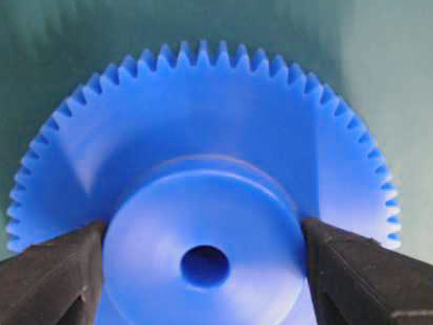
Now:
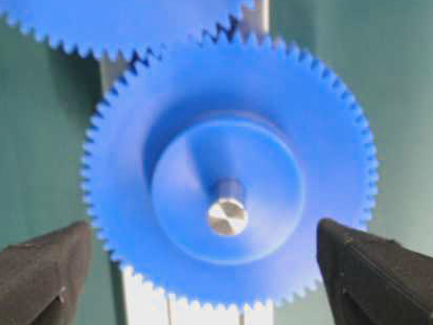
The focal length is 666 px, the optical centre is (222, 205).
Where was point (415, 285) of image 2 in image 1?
on the gripper
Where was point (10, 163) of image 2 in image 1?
out of view
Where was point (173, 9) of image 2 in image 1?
out of view
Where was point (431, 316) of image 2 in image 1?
on the gripper
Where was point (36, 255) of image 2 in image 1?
on the gripper
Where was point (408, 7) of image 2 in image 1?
out of view
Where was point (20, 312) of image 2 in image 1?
on the gripper
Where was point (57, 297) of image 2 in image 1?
on the gripper
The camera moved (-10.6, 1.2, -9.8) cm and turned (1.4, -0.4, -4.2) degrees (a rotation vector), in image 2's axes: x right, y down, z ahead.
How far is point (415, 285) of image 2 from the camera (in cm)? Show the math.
Match in image 1: it moves with the camera, so can't triangulate
Estimated depth ≈ 10.9 cm
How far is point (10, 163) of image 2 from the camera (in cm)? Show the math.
Match in image 1: out of view, so can't triangulate
Estimated depth ≈ 28.4 cm
